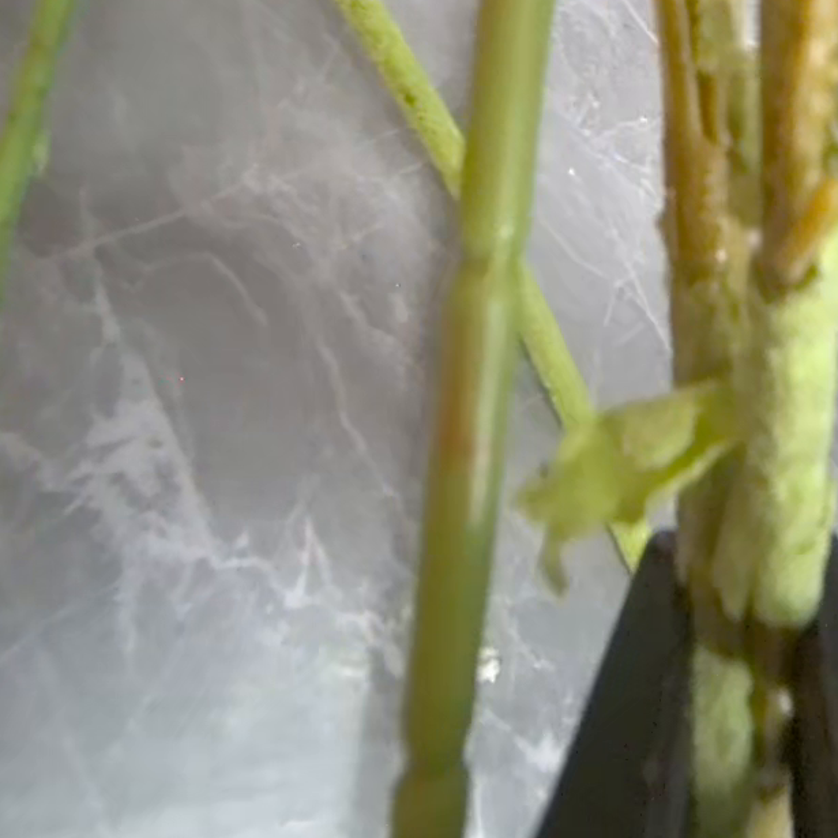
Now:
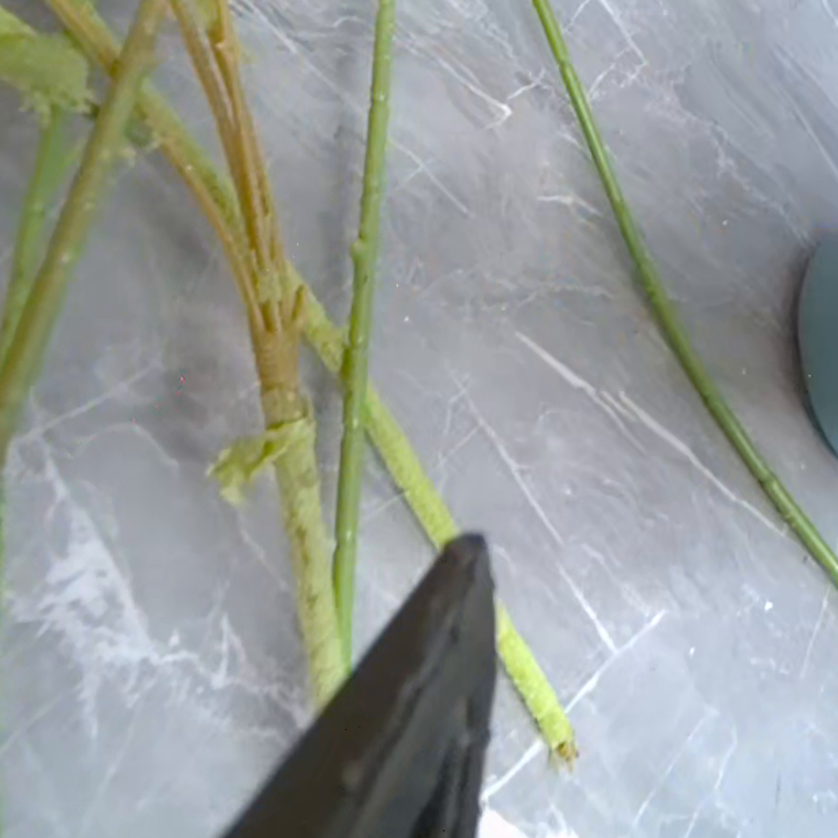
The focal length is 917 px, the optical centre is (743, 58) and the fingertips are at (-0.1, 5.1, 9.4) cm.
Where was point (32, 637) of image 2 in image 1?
[59, 512]
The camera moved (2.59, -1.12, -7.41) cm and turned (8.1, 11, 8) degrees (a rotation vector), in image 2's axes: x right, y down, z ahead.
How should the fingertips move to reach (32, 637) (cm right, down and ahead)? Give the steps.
Same point in image 1: (59, 512)
Lens distortion: small
With the camera's turn undone = (59, 512) rotated by (-8.1, -11, -8) degrees = (-258, 939)
Shift in y = 939 − 637 = 302 px
Pixels from centre = 939 − 58 = 881 px
Depth = (focal length × move down − pixels from centre × move ahead) ÷ shift = (917 × (-1.12) − 881 × (-7.41)) ÷ 302 = (-1027.04 − (-6528.21)) ÷ 302 = 5501.17 ÷ 302 = 18.2 cm
Right of the camera ≈ -14.1 cm
Down from the camera ≈ 10.8 cm
Offset = (right, down, depth) − fingertips = (-14.1, 10.8, 18.2) − (-0.1, 5.1, 9.4) = (-14.0, 5.7, 8.8) cm
Would closing now pinch that exact spot? no
